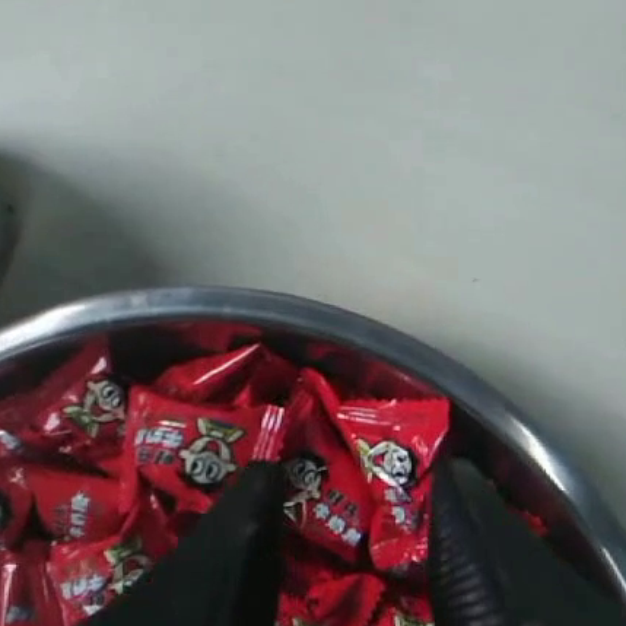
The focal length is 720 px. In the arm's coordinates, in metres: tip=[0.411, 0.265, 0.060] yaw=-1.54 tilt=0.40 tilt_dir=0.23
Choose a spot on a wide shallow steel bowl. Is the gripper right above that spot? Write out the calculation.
Wide shallow steel bowl: at (350, 346)
Where the gripper would land: (373, 460)
Gap right in the picture ≈ -0.006 m
Gap up in the picture ≈ 0.026 m
Picture right, in the arm's axes = (cos(yaw), sin(yaw)) = (cos(-1.54), sin(-1.54)) = (0.031, -1.000)
Picture up, in the arm's axes = (-sin(yaw), cos(yaw)) = (1.000, 0.031)
Move = gap right × picture right + gap up × picture up = -0.006 × (0.031, -1.000) + 0.026 × (1.000, 0.031) = (0.026, 0.007) m
Goal = tip + move = (0.411, 0.265) + (0.026, 0.007) = (0.437, 0.272) m
Length of the move = √(0.026² + 0.007²) = 0.027 m
Lined up (within 0.02 m)? 0.027 ≥ 0.02, so no
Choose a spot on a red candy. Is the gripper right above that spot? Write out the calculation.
Red candy: at (187, 448)
Where the gripper would land: (373, 460)
Gap right in the picture ≈ -0.043 m
Gap up in the picture ≈ 0.002 m
Picture right, in the arm's axes = (cos(yaw), sin(yaw)) = (cos(-1.54), sin(-1.54)) = (0.031, -1.000)
Picture up, in the arm's axes = (-sin(yaw), cos(yaw)) = (1.000, 0.031)
Move = gap right × picture right + gap up × picture up = -0.043 × (0.031, -1.000) + 0.002 × (1.000, 0.031) = (0.001, 0.043) m
Goal = tip + move = (0.411, 0.265) + (0.001, 0.043) = (0.412, 0.308) m
Length of the move = √(0.001² + 0.043²) = 0.043 m
Lined up (within 0.02 m)? 0.043 ≥ 0.02, so no
